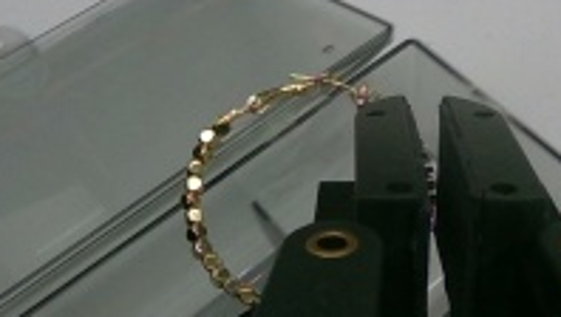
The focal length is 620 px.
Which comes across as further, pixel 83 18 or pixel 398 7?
pixel 83 18

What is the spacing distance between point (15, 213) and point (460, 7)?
0.177 metres

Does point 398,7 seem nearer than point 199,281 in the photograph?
No

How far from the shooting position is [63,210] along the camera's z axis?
21.6 cm

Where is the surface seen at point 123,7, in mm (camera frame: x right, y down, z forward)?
(-62, -62, 265)

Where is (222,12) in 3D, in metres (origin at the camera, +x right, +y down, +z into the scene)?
(-0.022, -0.059, 0.255)

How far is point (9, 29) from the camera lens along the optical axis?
0.845ft

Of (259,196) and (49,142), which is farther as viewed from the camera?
(49,142)

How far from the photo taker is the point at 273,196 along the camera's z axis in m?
0.200

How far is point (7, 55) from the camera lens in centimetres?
25.1

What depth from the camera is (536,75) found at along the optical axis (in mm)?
213

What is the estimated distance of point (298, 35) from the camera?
242 millimetres

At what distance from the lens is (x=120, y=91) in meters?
0.240

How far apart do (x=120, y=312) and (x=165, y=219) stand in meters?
0.032

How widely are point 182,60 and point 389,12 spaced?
82mm

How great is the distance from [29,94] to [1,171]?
0.033 meters

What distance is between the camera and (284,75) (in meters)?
0.232
